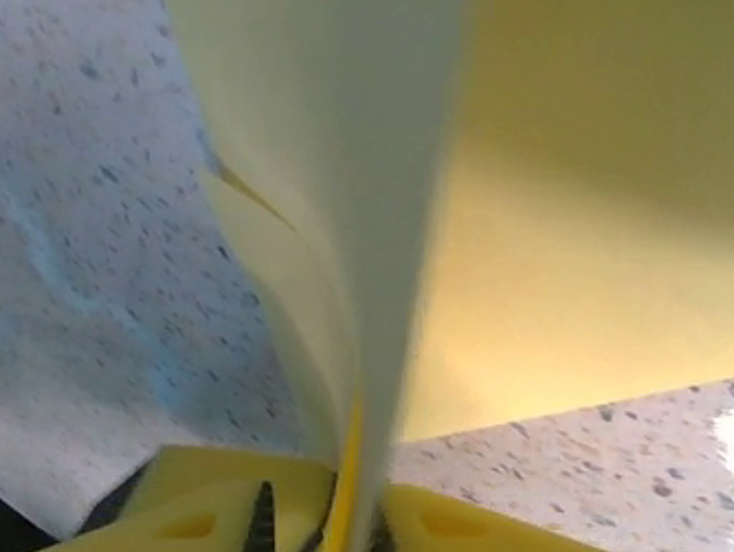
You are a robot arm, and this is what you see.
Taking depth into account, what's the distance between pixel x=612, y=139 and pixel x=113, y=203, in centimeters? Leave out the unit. 11.4
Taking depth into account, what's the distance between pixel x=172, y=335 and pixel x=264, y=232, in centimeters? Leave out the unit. 6.8
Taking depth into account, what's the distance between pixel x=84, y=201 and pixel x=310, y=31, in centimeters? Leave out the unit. 9.4
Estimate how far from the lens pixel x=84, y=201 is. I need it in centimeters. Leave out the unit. 18.5
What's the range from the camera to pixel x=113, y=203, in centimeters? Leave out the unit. 17.7
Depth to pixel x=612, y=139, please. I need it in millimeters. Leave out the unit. 97
